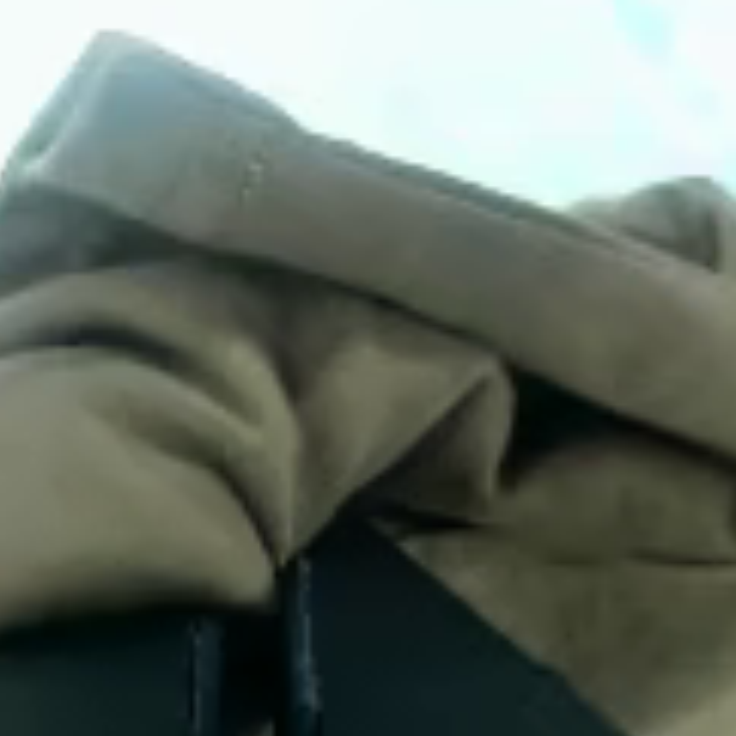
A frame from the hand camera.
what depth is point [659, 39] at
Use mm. 1053 millimetres.
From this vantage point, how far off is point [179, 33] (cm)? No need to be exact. 88 centimetres.
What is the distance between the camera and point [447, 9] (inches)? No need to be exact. 39 inches.
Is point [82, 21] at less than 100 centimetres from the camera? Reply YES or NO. YES.
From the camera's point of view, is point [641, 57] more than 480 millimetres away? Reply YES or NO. YES.
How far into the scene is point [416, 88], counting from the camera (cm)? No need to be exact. 93 centimetres.
